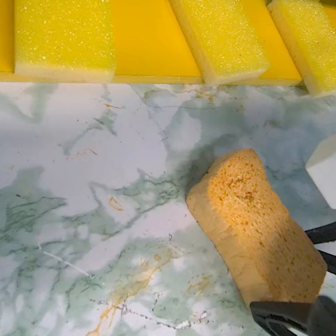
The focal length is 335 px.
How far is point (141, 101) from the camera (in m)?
0.28
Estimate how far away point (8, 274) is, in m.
0.20
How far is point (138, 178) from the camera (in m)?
0.25
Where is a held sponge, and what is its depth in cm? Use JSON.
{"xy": [250, 222], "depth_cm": 24.1}
